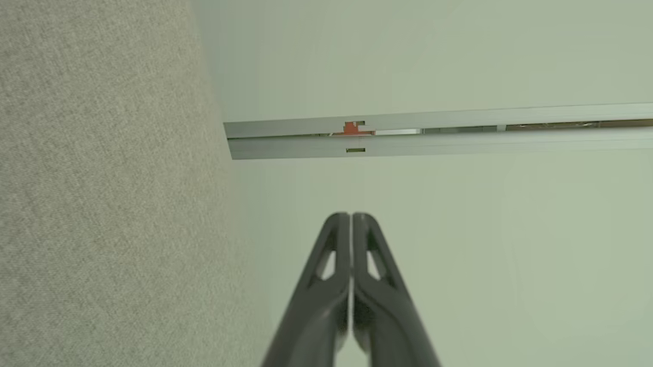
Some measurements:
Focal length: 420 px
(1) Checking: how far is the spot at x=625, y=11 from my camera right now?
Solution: 58.9 cm
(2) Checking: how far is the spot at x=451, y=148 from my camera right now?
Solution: 72.9 cm
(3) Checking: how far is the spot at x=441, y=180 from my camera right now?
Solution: 76.1 cm
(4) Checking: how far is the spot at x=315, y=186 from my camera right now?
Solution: 79.2 cm
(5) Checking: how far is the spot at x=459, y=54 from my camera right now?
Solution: 65.0 cm
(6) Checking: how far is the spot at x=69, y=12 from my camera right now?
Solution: 20.7 cm
